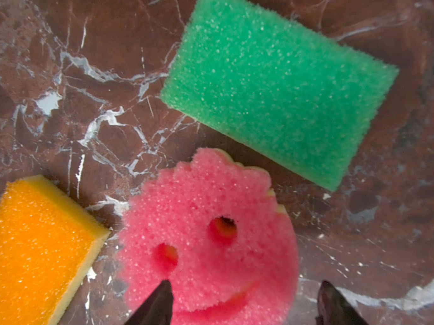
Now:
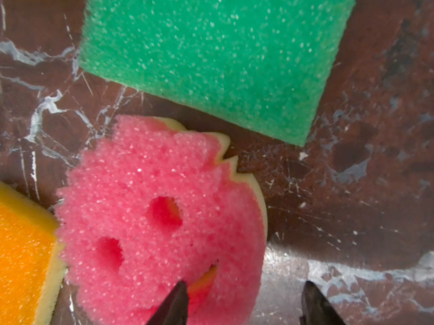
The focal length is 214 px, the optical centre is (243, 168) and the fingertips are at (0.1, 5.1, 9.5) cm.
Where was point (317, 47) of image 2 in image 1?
[354, 122]
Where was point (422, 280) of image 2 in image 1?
[409, 309]
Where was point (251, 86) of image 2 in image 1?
[301, 140]
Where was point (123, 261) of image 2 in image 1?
[176, 267]
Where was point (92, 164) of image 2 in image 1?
[168, 182]
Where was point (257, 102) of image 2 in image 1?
[304, 153]
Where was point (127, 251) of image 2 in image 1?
[183, 259]
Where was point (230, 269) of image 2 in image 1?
[272, 284]
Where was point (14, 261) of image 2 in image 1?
[51, 254]
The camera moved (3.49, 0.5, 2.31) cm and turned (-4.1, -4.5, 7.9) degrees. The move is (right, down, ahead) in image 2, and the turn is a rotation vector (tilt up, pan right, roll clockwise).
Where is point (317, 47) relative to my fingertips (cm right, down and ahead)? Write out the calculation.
Same point in image 1: (354, 122)
Lens distortion: small
With the camera's turn undone = (354, 122) rotated by (4.1, 4.5, -7.9) degrees = (370, 86)
Shift in x = 370 − 317 = 53 px
Pixels from centre = 370 − 243 = 127 px
Depth = (focal length × move right − pixels from centre × move ahead) / shift = (214 × 3.49 − 127 × 2.31) / 53 = (746.86 − 293.37) / 53 = 453.49 / 53 = 8.6 cm
Right of the camera ≈ 3.0 cm
Down from the camera ≈ -4.5 cm
Offset = (right, down, depth) − fingertips = (3.0, -4.5, 8.6) − (0.1, 5.1, 9.5) = (2.9, -9.6, -0.9) cm
Between the fingers? no
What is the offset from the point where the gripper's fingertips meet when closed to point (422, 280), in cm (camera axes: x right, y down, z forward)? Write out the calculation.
Same point in image 1: (409, 309)
Lens distortion: small
With the camera's turn undone = (409, 309) rotated by (4.1, 4.5, -7.9) degrees = (448, 271)
Shift in x = 448 − 422 = 26 px
Pixels from centre = 448 − 243 = 205 px
Depth = (focal length × move right − pixels from centre × move ahead) / shift = (214 × 3.49 − 205 × 2.31) / 26 = (746.86 − 473.55) / 26 = 273.31 / 26 = 10.5 cm
Right of the camera ≈ 8.9 cm
Down from the camera ≈ 5.2 cm
Offset = (right, down, depth) − fingertips = (8.9, 5.2, 10.5) − (0.1, 5.1, 9.5) = (8.8, 0.1, 1.0) cm
Between the fingers? no
